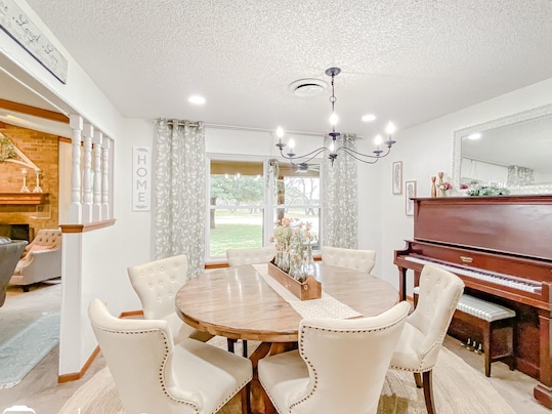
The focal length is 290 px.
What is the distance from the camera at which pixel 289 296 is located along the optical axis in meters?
1.82

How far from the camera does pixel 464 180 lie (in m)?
3.16

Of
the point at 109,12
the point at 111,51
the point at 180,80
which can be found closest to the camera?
the point at 109,12

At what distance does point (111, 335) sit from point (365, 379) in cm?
105

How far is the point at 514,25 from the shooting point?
5.55 ft

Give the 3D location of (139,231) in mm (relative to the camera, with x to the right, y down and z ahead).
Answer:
(-1720, 307, 3669)

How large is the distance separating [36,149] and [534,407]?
7.77 meters

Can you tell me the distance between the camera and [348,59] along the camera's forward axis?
2.11m

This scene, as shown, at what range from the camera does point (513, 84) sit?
254cm

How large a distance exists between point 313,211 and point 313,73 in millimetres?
2513

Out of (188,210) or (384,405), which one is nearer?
(384,405)

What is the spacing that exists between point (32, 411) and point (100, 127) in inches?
87.8

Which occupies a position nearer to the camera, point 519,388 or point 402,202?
point 519,388

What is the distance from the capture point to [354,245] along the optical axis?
4.34 metres

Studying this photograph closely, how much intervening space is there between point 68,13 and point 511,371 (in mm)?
4010

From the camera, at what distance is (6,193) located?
5.36m

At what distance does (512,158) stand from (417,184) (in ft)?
3.92

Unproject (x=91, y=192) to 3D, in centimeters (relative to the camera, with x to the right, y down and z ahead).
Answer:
(-163, -13, 259)

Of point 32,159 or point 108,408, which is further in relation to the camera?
point 32,159

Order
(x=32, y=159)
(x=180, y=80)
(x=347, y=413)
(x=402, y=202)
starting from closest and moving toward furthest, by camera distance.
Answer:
1. (x=347, y=413)
2. (x=180, y=80)
3. (x=402, y=202)
4. (x=32, y=159)

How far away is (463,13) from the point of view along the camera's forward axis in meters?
1.60

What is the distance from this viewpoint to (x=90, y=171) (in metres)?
2.56

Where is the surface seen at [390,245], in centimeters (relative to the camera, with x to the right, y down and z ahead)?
(175, 59, 432)
